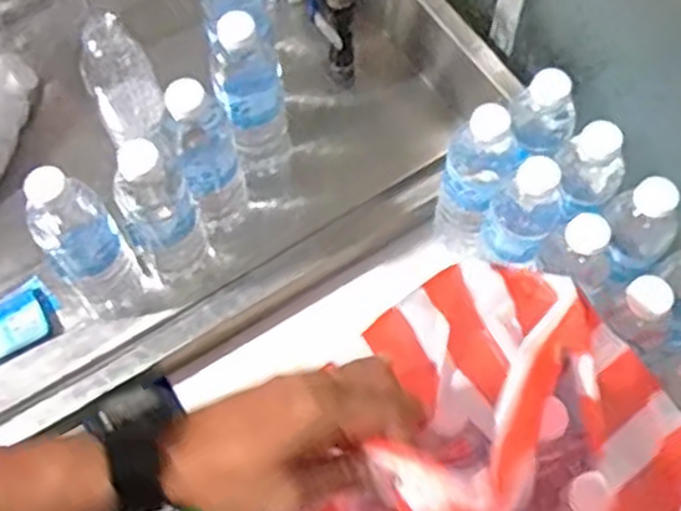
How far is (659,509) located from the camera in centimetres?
53.4

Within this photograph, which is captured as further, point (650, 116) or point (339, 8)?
point (339, 8)

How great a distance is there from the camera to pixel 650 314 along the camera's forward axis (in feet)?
2.024

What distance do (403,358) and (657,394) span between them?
17.2 cm

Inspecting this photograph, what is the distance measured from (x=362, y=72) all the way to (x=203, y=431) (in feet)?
1.918

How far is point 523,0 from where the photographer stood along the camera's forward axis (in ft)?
2.429

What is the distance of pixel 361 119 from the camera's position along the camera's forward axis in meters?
0.908

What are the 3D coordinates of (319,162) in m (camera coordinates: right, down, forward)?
(-0.022, -0.096, 0.872)

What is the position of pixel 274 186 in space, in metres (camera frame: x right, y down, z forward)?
(-0.067, -0.070, 0.849)

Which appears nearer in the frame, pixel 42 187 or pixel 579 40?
pixel 42 187

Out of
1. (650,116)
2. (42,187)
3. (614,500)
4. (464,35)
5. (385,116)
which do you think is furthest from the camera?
(385,116)

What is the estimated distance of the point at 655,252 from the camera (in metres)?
0.681

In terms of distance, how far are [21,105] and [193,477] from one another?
565 millimetres

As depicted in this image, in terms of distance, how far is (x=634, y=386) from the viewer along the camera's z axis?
1.901 ft

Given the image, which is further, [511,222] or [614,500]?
[511,222]

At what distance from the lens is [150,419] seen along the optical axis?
447 mm

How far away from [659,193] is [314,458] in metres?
0.361

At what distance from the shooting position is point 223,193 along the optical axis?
742 mm

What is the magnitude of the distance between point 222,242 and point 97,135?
0.603 feet

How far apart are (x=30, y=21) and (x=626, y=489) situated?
782mm

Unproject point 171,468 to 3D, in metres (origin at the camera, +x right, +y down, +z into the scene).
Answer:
(-0.089, 0.111, 0.440)

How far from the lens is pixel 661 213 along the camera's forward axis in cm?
65.2

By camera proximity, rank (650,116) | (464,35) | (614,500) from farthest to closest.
(464,35) > (650,116) > (614,500)
